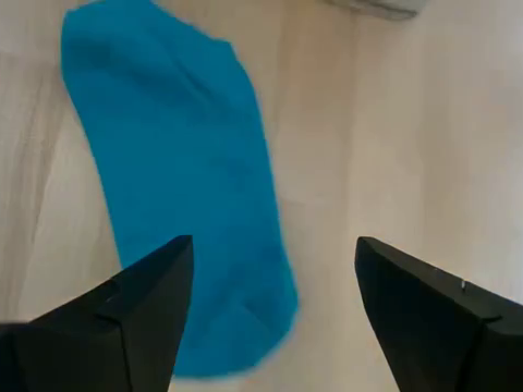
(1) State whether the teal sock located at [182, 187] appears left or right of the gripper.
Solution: left
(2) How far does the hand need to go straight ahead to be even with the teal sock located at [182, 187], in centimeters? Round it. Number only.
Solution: 6
